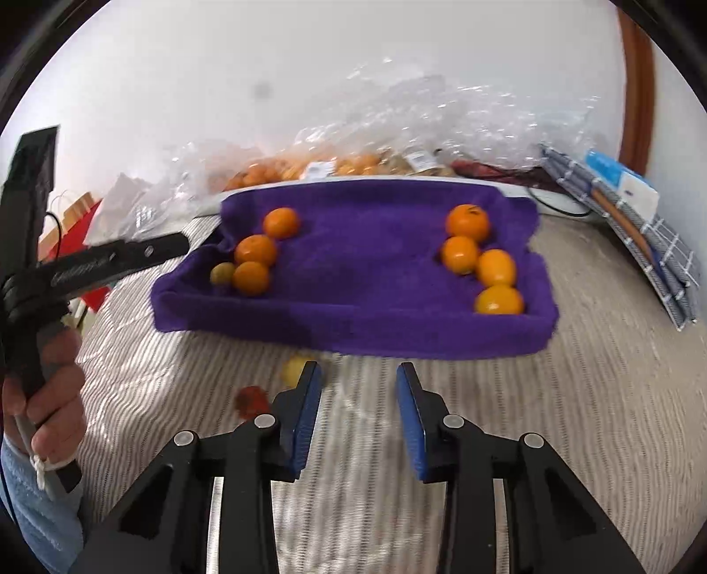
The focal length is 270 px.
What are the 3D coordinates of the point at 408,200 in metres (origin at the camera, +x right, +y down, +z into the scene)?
(0.059, -0.118, 0.304)

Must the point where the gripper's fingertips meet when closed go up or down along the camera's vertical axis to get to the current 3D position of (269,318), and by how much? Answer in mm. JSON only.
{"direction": "up", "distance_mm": 23}

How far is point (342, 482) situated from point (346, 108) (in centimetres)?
49.9

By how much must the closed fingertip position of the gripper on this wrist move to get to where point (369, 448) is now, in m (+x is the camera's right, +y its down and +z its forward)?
(0.006, 0.051, 0.014)

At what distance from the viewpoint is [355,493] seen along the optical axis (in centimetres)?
12.5

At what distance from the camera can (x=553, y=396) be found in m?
0.143

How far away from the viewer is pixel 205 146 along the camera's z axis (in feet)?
1.011

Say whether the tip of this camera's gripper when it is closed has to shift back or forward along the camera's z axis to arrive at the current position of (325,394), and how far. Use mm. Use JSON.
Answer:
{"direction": "forward", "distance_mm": 43}

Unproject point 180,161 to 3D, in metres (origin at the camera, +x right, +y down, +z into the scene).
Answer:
(-0.254, -0.199, 0.290)

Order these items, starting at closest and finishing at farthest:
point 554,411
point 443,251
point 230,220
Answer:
point 554,411 < point 443,251 < point 230,220

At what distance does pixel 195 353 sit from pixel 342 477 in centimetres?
16.3

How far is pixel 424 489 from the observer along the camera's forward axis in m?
0.122

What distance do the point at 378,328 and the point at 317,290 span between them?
8.2 centimetres

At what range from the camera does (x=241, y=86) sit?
1.180 ft

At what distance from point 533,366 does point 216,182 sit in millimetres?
458

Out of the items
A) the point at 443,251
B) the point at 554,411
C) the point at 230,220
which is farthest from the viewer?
the point at 230,220

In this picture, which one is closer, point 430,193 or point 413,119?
point 430,193

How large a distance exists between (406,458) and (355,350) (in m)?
0.082

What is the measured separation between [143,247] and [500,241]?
29.1cm

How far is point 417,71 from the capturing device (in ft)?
1.078

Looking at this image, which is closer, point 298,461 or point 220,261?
point 298,461

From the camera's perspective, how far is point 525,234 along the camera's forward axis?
209 mm

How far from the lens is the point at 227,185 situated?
0.365 meters

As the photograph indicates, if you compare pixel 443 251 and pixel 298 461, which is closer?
pixel 298 461

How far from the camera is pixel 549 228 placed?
27.3cm

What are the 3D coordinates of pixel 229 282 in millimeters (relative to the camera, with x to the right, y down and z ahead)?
(-123, -17, 239)

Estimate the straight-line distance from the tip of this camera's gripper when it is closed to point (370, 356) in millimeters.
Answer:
61
